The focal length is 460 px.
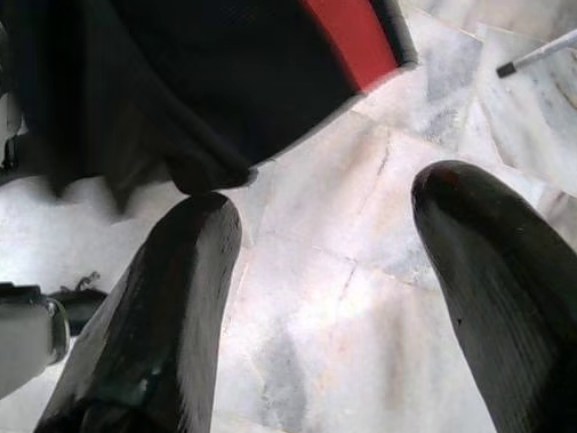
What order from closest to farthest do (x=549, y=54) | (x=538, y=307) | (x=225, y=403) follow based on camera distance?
(x=538, y=307), (x=225, y=403), (x=549, y=54)

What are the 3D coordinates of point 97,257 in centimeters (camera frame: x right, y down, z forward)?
(-30.5, 6.6, 72.3)

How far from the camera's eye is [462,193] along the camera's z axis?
0.282 ft

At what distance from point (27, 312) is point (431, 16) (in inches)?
36.53

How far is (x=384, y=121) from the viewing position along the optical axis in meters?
0.907

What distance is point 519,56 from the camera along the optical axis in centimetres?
100.1

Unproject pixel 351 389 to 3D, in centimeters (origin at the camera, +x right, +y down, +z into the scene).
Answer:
(11.3, 31.2, 83.0)

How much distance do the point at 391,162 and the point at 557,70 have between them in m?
0.463

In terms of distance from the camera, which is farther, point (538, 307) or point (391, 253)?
point (391, 253)

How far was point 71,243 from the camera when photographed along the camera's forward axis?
71.6cm

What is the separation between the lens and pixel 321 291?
0.836 metres

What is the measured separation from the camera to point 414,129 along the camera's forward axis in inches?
36.23

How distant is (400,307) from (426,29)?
22.47 inches

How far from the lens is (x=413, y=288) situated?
2.879ft

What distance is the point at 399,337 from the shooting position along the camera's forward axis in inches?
33.90

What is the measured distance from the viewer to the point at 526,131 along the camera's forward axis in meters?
0.982

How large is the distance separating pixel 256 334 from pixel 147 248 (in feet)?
2.484

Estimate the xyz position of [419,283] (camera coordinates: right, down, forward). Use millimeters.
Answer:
(249, 128, 882)

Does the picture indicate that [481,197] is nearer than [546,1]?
Yes

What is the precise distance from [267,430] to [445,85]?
2.459ft

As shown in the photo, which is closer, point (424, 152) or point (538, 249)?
point (538, 249)

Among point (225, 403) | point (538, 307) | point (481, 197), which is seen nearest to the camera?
point (538, 307)

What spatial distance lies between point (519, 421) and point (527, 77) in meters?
1.101
